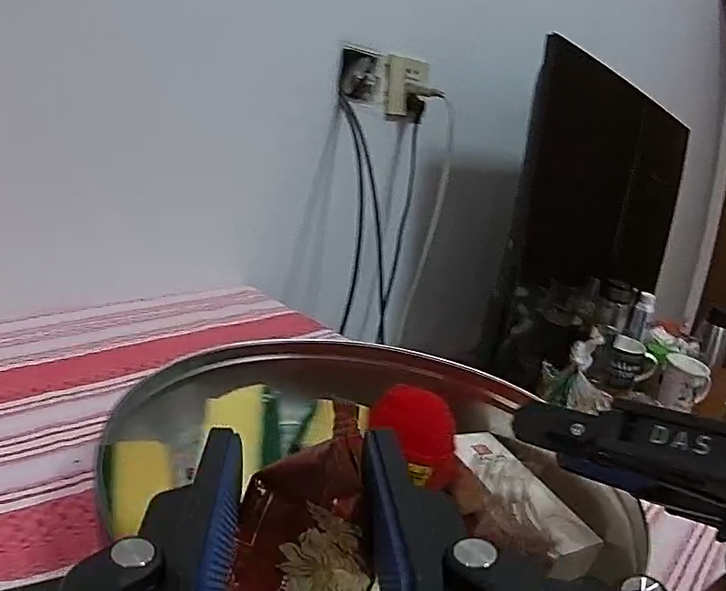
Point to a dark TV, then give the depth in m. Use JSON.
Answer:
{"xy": [593, 189], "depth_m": 0.885}

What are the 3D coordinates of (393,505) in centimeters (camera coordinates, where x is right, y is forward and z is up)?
(0.6, 9.9, -3.8)

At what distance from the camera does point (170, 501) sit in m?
0.094

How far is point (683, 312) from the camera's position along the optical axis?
113.03 inches

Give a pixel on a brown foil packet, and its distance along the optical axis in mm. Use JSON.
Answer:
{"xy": [301, 569], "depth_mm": 109}

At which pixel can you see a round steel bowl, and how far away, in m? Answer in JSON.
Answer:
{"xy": [145, 403], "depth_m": 0.275}

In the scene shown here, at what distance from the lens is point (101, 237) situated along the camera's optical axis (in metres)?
0.529

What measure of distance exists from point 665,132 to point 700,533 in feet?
3.442

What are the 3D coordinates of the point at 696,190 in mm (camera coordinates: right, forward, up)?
(1613, 2331, 487)

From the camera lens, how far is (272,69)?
614mm

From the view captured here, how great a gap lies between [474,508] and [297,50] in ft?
1.804

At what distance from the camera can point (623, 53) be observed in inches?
51.41

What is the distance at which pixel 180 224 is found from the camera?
23.38 inches

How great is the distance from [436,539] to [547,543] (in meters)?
0.205

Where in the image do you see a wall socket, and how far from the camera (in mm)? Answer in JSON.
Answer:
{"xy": [402, 84], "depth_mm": 769}

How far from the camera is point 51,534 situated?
24.0cm

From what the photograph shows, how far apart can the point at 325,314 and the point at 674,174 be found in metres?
1.004

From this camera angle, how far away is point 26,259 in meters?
0.475

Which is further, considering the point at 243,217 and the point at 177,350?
the point at 243,217

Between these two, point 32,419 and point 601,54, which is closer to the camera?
point 32,419

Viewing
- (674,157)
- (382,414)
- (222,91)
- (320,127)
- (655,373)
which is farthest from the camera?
(674,157)
